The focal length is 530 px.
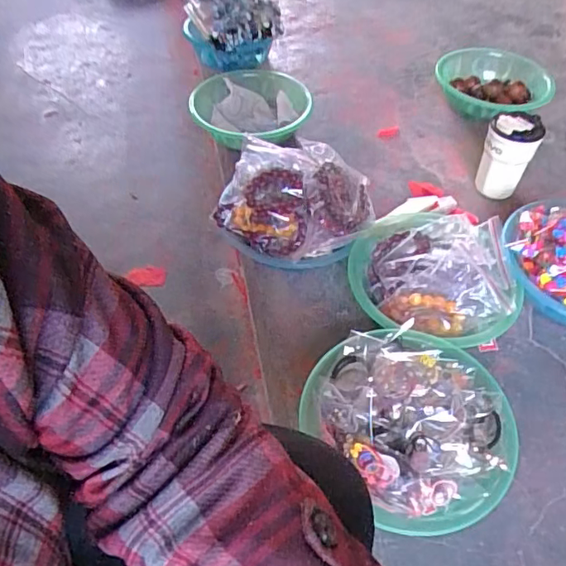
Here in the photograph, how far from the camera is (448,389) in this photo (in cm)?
60.8

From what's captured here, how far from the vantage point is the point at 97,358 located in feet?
0.869

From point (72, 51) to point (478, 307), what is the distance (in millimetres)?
1738

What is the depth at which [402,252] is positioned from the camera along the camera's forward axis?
2.584 ft

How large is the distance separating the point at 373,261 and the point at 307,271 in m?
0.101

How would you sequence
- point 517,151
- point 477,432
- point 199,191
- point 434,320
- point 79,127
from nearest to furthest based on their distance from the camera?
point 477,432 → point 434,320 → point 517,151 → point 199,191 → point 79,127

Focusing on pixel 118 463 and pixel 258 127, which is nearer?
pixel 118 463

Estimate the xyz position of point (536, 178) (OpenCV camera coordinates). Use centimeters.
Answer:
(45.8, -18.9, 95.7)

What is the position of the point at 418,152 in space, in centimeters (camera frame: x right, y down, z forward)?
(26.6, -25.6, 104.2)

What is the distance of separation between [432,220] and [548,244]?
0.167m

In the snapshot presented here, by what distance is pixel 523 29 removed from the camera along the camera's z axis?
1.420 m

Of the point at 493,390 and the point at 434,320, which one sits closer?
the point at 493,390

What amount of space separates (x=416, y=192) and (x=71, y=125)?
3.534 feet

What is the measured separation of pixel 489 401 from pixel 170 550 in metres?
0.438

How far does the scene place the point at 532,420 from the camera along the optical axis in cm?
68.3

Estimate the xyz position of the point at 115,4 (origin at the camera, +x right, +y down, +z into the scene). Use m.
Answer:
(-0.721, -1.198, 2.279)

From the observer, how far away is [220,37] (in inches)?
49.94

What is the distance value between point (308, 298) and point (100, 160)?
88.8 centimetres

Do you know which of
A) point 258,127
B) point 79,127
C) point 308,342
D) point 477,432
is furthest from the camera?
point 79,127

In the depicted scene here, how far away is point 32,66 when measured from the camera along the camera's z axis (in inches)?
71.03

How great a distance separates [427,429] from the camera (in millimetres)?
565

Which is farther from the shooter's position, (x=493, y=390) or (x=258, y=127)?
(x=258, y=127)

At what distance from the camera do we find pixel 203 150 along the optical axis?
1.424 meters
